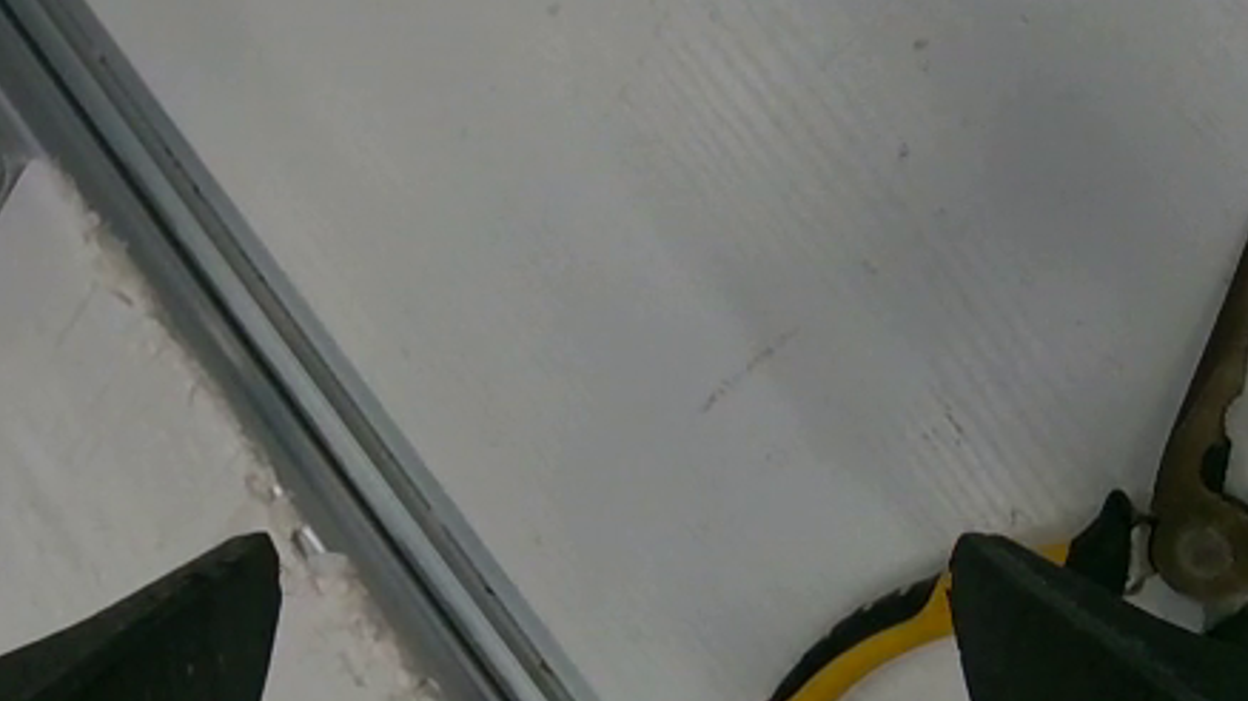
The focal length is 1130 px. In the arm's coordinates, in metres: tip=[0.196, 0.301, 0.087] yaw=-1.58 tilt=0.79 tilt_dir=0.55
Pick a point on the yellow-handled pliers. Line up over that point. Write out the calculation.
Yellow-handled pliers: pixel (1206, 525)
Spot straight below the gripper: (836, 412)
Error right in the picture ≈ 0.070 m
Error up in the picture ≈ -0.010 m
Picture right, in the arm's axes = (cos(yaw), sin(yaw)) = (cos(-1.58), sin(-1.58)) = (-0.009, -1.000)
Picture up, in the arm's axes = (-sin(yaw), cos(yaw)) = (1.000, -0.009)
Move = error right · picture right + error up · picture up = 0.070 · (-0.009, -1.000) + (-0.010) · (1.000, -0.009) = (-0.011, -0.070) m
New position = tip + move = (0.196, 0.301) + (-0.011, -0.070) = (0.185, 0.231) m
Length of the move = √((-0.011)² + (-0.070)²) = 0.071 m
Lined up before moving (within 0.02 m)? 0.071 ≥ 0.02, so no
